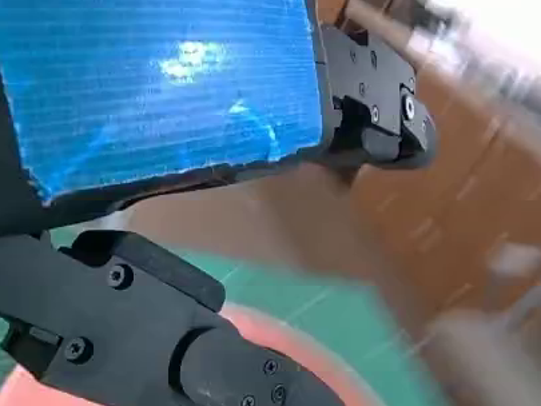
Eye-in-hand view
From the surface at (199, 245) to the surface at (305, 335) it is 1.2m.
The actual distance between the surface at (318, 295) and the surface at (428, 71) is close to 2.1m.
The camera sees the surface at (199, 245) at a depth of 1.7m.
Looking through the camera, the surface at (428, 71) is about 2.4m away.
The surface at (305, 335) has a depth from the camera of 0.5m.
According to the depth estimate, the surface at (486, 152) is 2.0m from the camera.
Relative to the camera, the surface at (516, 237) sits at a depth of 1.8m.
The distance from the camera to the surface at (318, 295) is 0.5m.
